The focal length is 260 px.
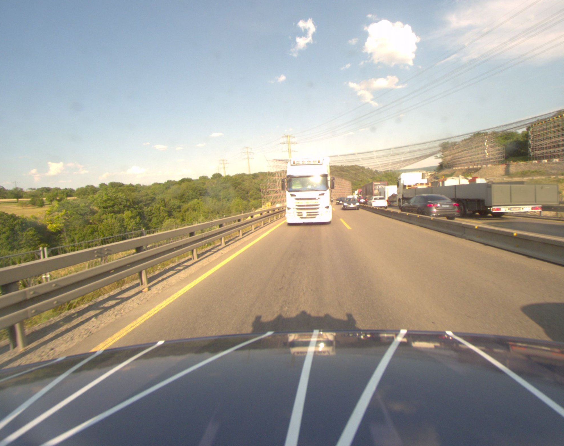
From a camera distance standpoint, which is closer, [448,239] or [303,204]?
[448,239]

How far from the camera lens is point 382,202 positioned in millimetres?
26559

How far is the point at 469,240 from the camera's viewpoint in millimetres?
7341

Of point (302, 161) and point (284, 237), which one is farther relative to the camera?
point (302, 161)

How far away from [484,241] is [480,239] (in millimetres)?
196

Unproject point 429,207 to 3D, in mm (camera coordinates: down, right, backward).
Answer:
(-764, 7448, -12079)

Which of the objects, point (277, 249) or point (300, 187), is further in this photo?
point (300, 187)

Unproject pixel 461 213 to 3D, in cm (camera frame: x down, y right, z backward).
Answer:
(-43, 860, -1135)

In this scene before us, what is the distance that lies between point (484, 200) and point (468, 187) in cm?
157

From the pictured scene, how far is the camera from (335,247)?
827 cm

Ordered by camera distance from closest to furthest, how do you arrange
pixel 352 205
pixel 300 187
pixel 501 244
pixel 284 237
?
pixel 501 244 → pixel 284 237 → pixel 300 187 → pixel 352 205

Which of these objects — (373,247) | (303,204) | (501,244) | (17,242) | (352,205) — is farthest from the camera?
(17,242)

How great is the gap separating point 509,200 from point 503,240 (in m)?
7.55

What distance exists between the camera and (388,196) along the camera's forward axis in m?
33.1

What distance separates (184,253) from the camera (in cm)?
631

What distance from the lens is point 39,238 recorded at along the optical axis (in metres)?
86.4

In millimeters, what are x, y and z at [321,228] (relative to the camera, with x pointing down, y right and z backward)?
(255, 2110, -13366)

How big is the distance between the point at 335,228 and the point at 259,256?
6264 millimetres

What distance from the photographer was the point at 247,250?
8730 millimetres

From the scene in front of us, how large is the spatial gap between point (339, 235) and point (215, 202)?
7338cm

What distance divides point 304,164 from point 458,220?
852cm

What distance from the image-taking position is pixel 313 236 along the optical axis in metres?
10.8

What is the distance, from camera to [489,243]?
6527 mm
